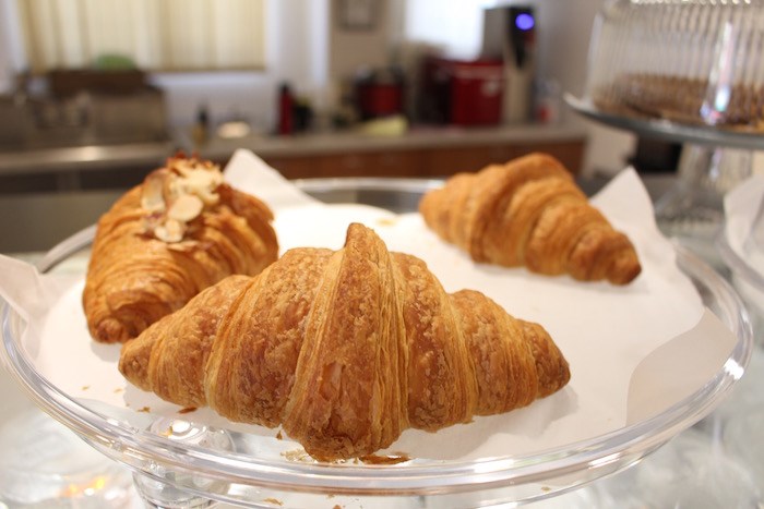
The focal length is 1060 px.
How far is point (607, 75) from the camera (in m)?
0.54
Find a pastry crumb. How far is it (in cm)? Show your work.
Pixel: (385, 459)
Edges: (360, 459), (410, 458)
Size in the image = sqrt((410 - 360)^2 + (459 - 458)^2) = 50 px
True size ≈ 1.7 cm
Distance = focal length * true size / size in the image = 1060 * 1.7 / 50 = 36.0 cm
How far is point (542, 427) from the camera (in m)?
0.38
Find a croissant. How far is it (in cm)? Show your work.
Pixel: (345, 351)
Edges: (122, 348), (561, 354)
Size in the image = sqrt((561 - 122)^2 + (354 - 348)^2) = 439 px
True size ≈ 15.3 cm
Distance = focal length * true size / size in the image = 1060 * 15.3 / 439 = 36.9 cm
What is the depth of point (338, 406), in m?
0.36
